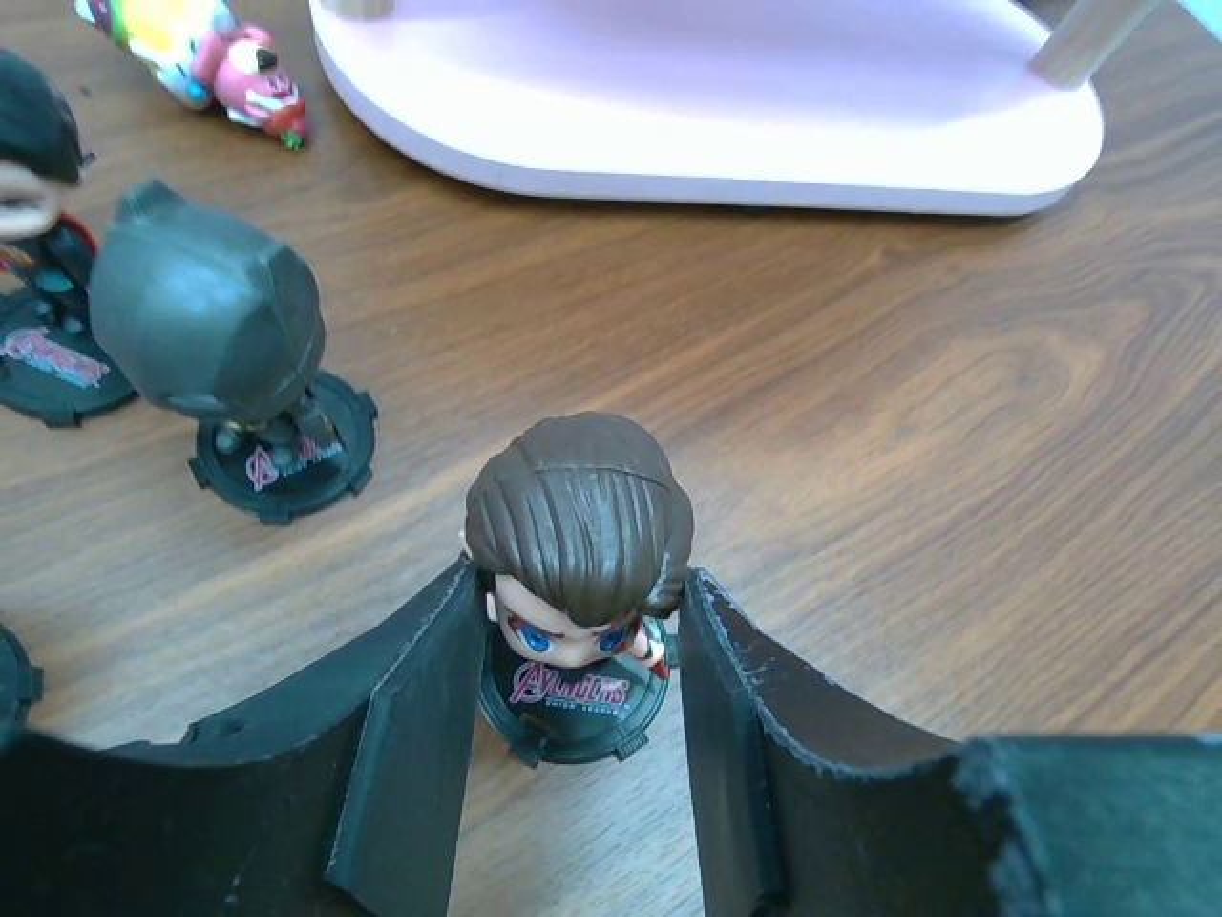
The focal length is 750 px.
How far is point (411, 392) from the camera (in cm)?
26.2
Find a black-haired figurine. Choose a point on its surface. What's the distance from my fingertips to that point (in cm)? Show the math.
Where the fingertips would meet: at (581, 588), depth ≈ 14.8 cm
Black-haired figurine: at (201, 300), depth ≈ 15.7 cm
Ahead = object depth - fingertip depth = 15.7 - 14.8 = 0.9 cm
Right of the fingertips ≈ -8.1 cm
Down from the fingertips ≈ -5.9 cm
Total distance = sqrt(ahead^2 + right^2 + down^2) = sqrt(0.9^2 + (-8.1)^2 + (-5.9)^2) = 10.1 cm
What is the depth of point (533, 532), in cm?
12.2
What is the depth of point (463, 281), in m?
0.287
